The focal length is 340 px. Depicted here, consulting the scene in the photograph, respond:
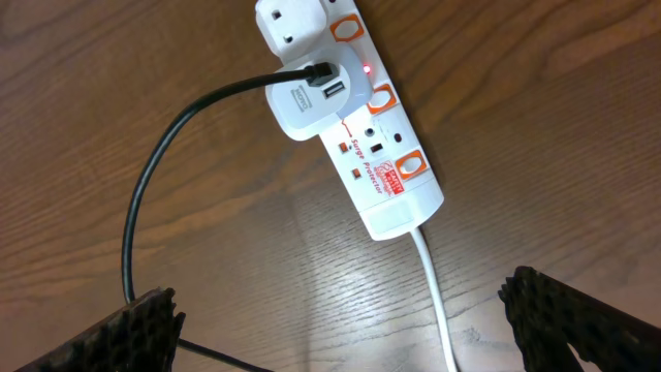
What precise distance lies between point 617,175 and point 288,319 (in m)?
0.306

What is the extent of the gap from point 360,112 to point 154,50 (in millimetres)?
190

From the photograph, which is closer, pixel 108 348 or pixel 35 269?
pixel 108 348

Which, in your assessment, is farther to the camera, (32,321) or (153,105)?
(32,321)

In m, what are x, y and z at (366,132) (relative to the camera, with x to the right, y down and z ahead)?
(0.029, -0.038, 0.248)

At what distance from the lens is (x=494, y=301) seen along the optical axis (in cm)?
29.2

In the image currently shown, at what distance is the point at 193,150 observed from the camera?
0.304 meters

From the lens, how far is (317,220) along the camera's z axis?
0.302 metres

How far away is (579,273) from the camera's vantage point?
10.73 inches

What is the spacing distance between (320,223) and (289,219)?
0.029m

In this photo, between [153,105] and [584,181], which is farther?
[153,105]

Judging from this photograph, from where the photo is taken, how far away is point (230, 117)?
291mm

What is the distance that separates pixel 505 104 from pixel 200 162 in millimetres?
259

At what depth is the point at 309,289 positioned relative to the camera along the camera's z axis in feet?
1.054

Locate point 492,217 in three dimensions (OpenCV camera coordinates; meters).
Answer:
(0.136, 0.027, 0.275)

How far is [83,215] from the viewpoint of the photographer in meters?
0.344

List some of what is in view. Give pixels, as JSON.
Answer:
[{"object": "charger", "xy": [130, 233]}]

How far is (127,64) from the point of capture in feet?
0.968
